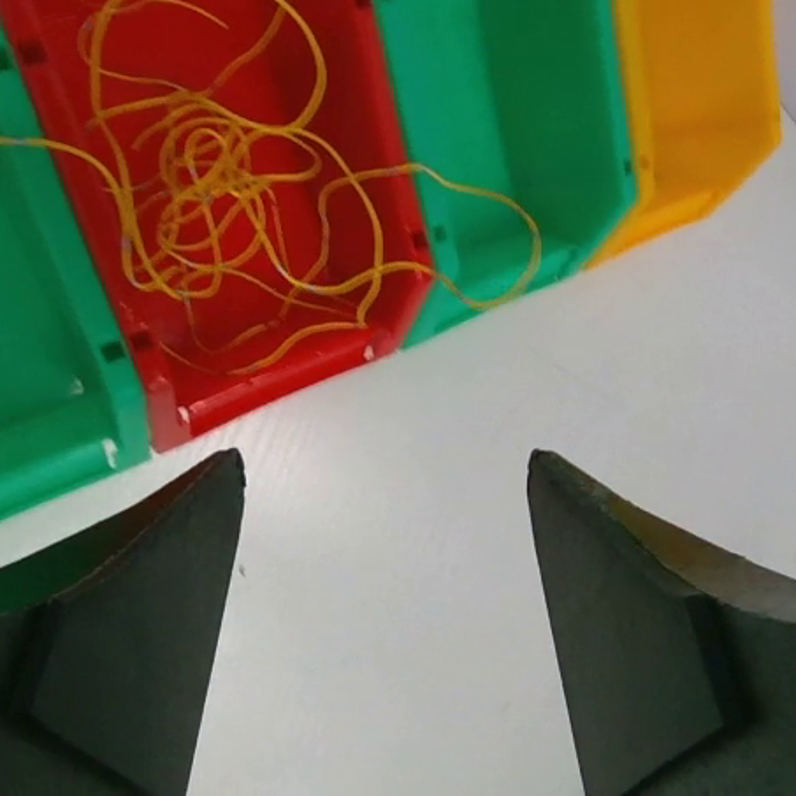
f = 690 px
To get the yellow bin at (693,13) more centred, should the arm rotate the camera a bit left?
No.
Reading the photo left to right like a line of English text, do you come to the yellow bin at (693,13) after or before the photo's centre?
After.
